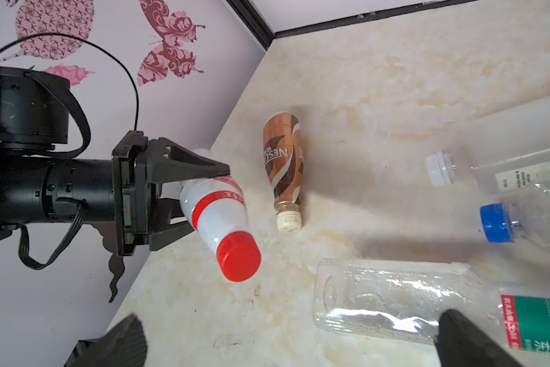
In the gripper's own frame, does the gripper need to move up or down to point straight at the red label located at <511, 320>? Down.
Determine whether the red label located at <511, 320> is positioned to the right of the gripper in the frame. Yes.
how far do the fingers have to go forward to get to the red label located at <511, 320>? Approx. 7.3 centimetres.
